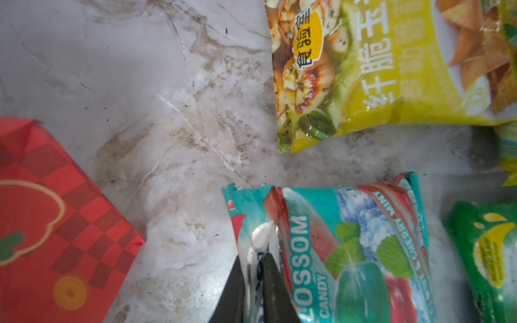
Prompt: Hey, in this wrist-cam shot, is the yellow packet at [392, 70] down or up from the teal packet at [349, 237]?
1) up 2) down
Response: 1)

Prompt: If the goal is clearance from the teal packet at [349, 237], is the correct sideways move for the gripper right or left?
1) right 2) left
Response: 2)

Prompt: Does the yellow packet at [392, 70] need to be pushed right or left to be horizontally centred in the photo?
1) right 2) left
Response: 2)

